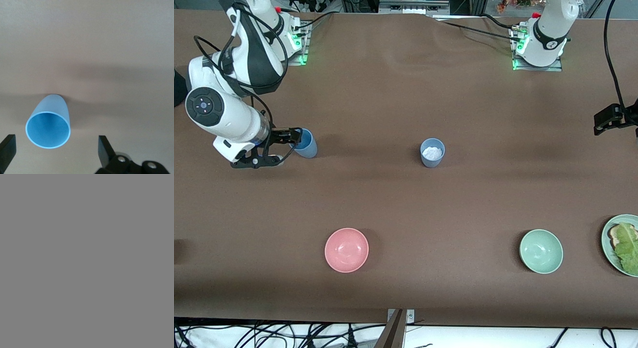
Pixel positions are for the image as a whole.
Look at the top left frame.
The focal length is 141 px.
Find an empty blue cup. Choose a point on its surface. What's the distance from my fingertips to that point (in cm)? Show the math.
Where the fingertips would meet: pixel (58, 138), depth ≈ 16.4 cm
Empty blue cup: pixel (48, 125), depth ≈ 30.9 cm
Forward = object depth − fingertip depth = 30.9 − 16.4 = 14.5 cm
Right of the fingertips ≈ -3.1 cm
Down from the fingertips ≈ 2.3 cm
Total distance = √(forward² + right² + down²) = √(14.5² + (-3.1)² + 2.3²) = 15.0 cm
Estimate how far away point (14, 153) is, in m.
0.143
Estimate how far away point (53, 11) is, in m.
0.272
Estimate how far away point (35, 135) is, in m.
0.262
